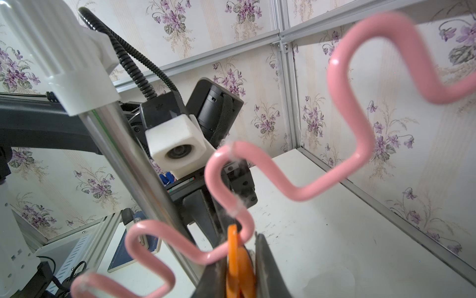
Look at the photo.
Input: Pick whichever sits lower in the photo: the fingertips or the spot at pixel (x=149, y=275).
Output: the spot at pixel (x=149, y=275)
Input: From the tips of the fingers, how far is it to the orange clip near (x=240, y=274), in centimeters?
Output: 2.6
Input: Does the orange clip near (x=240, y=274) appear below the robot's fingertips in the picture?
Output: yes
